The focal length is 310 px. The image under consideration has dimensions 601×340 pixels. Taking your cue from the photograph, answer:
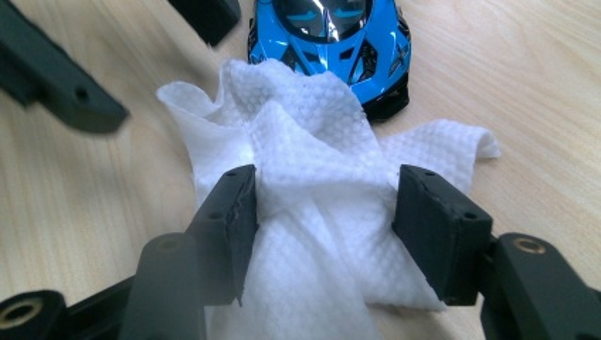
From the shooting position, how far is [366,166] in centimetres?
9.6

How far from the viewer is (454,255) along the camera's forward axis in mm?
66

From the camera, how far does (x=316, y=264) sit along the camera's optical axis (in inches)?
3.49

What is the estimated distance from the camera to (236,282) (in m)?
0.069

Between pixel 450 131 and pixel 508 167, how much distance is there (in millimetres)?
39

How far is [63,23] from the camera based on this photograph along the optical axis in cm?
18.5

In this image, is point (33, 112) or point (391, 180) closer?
point (391, 180)

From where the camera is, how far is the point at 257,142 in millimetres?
104

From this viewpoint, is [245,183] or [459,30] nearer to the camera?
[245,183]

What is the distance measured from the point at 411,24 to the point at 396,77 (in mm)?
62

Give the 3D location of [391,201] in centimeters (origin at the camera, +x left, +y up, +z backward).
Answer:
(-2.9, -1.0, -9.6)

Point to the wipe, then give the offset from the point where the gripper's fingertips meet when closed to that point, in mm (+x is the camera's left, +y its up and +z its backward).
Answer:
[319, 184], offset (3, 2, 22)

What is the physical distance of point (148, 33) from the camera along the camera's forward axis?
0.174m

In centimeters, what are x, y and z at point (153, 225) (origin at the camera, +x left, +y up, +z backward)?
(5.6, -2.1, -11.7)

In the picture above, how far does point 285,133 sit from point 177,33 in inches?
4.72

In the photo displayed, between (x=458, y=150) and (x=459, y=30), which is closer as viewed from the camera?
(x=458, y=150)

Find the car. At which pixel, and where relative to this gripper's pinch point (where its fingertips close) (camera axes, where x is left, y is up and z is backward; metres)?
[329, 36], offset (-0.004, 0.063, -0.016)

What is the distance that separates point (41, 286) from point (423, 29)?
20.1 cm

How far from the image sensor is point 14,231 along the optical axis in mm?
120
